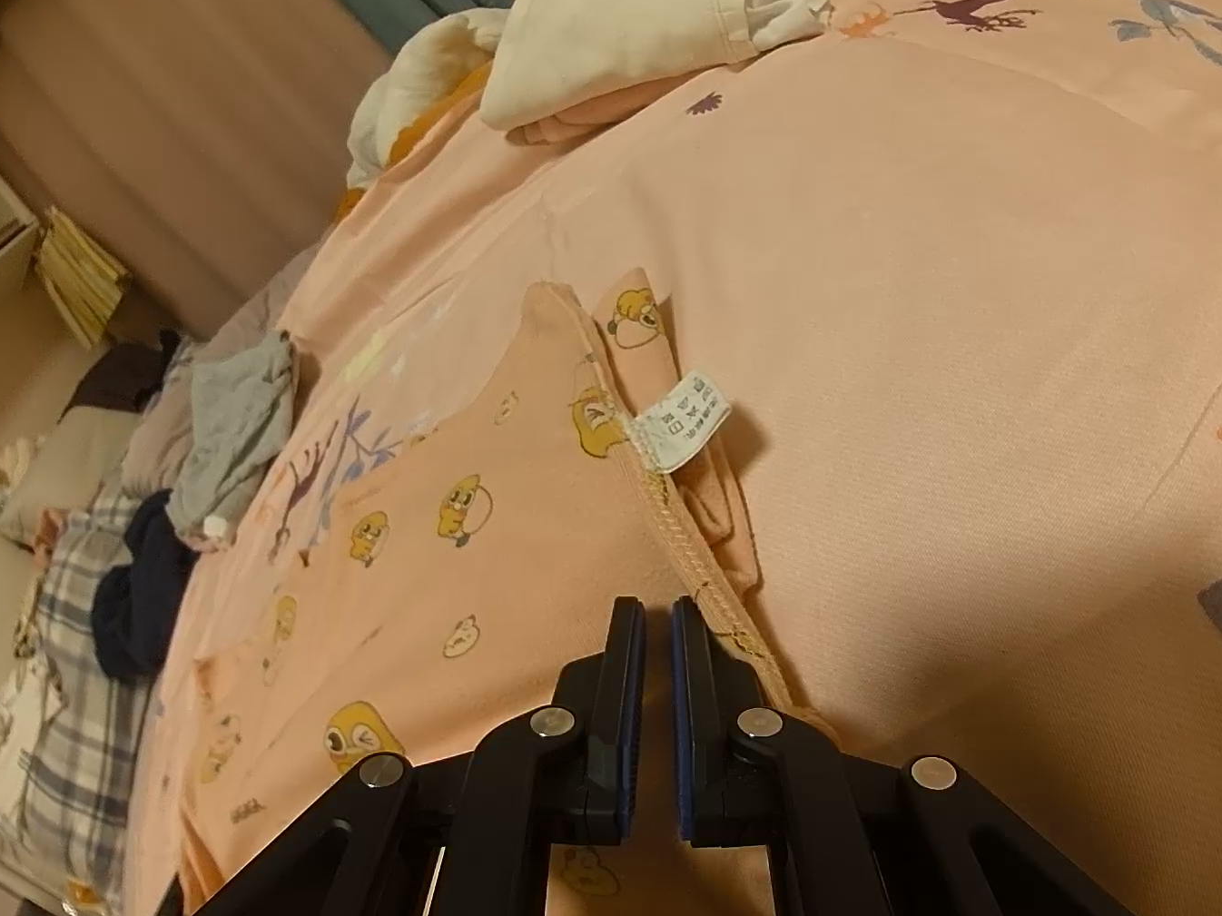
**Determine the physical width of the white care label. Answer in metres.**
0.024

